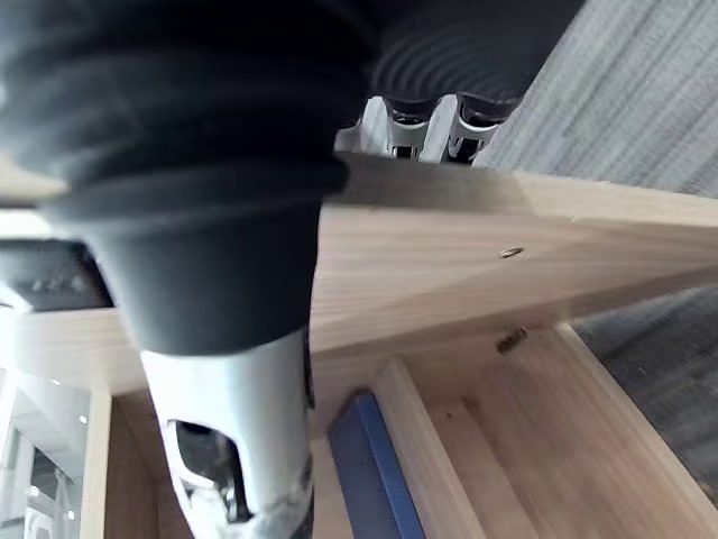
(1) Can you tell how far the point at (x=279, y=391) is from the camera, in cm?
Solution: 7cm
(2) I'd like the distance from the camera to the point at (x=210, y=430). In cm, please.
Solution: 7cm
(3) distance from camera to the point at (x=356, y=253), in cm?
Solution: 16cm
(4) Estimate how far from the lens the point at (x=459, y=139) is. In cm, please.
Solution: 17cm
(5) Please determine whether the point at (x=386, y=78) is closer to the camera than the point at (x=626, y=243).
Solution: yes
